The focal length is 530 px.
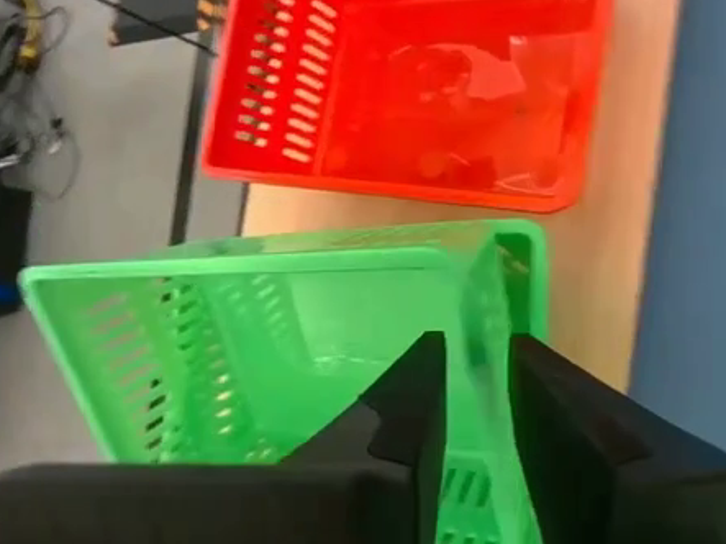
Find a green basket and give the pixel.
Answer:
(285, 340)

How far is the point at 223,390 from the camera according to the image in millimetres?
207

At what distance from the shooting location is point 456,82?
0.799 ft

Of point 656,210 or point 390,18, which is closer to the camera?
point 656,210

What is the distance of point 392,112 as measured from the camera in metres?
0.260

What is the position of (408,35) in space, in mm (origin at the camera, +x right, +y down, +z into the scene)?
(23, -117, 259)

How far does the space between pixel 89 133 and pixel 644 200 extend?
2060 mm

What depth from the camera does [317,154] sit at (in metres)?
0.275

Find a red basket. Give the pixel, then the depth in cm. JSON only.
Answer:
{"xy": [417, 86], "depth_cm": 25.5}

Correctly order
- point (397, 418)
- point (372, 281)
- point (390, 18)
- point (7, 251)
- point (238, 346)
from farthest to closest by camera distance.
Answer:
point (7, 251)
point (390, 18)
point (238, 346)
point (372, 281)
point (397, 418)

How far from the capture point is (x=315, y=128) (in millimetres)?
274

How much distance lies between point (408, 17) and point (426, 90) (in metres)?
0.041

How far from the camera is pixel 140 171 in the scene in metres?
1.756

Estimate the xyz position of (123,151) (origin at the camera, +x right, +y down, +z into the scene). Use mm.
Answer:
(-764, -389, 1810)

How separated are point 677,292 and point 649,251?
0.85 inches

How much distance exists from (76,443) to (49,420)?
156 mm

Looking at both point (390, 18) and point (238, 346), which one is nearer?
point (238, 346)

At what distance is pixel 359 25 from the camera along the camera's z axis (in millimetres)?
273

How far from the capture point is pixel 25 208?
2029 mm
